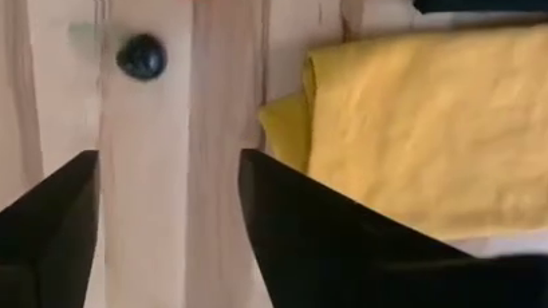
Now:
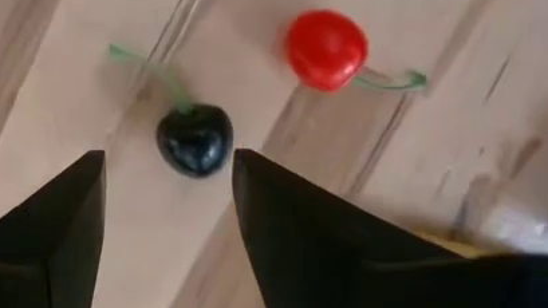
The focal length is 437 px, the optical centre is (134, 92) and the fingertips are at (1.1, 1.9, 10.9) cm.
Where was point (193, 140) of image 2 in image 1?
[138, 58]
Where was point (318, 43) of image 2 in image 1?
out of view
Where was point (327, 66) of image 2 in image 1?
out of view
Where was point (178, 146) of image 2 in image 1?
[133, 66]
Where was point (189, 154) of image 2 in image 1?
[142, 68]
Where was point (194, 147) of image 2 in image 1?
[142, 62]
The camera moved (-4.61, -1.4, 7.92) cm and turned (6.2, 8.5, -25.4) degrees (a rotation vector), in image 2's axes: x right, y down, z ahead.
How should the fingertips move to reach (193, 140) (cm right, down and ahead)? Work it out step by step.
Match in image 1: (138, 58)
Lens distortion: small
Corrected for the turn = (138, 58) rotated by (-6.2, -8.5, 25.4) degrees = (79, 95)
Shift in x = 79 - 193 = -114 px
Pixels from centre = 79 - 134 = -55 px
Depth = (focal length · move right - pixels from centre · move ahead) / shift = (437 · (-4.61) - (-55) · 7.92) / (-114) = (-2014.57 - (-435.6)) / (-114) = -1578.97 / (-114) = 13.9 cm
Right of the camera = (x - centre x) · depth / focal length = (193 - 134) · 13.9 / 437 = 1.9 cm
Down from the camera = (y - centre y) · depth / focal length = (140 - 92) · 13.9 / 437 = 1.5 cm
Offset = (right, down, depth) - fingertips = (1.9, 1.5, 13.9) - (1.1, 1.9, 10.9) = (0.8, -0.4, 3.0) cm
Is that point where the fingertips would close? no
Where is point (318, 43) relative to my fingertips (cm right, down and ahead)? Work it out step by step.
Match in image 1: out of view, so can't triangulate
Depth by eye ≈ 13.3 cm
Right of the camera = (x - centre x) · depth / focal length = (318 - 134) · 13.3 / 437 = 5.6 cm
Down from the camera = (y - centre y) · depth / focal length = (43 - 92) · 13.3 / 437 = -1.5 cm
Offset = (right, down, depth) - fingertips = (5.6, -1.5, 13.3) - (1.1, 1.9, 10.9) = (4.5, -3.4, 2.4) cm
Is that point where the fingertips would close? no
